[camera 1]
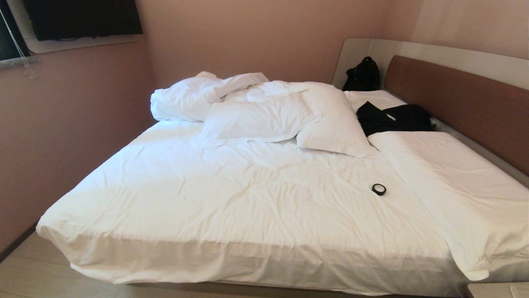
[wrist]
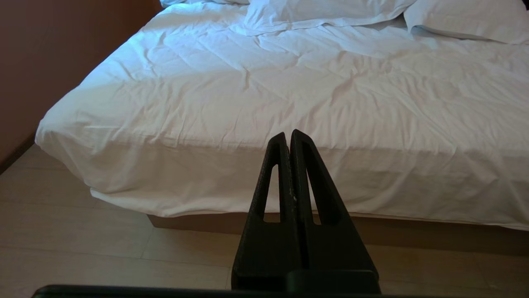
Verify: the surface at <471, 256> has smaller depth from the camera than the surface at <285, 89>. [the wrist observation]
no
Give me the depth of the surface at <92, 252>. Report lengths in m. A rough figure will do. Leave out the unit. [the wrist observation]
1.12
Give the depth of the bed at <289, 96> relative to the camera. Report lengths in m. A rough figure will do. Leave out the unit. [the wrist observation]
0.73
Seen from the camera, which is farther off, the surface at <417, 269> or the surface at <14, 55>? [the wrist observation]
surface at <14, 55>
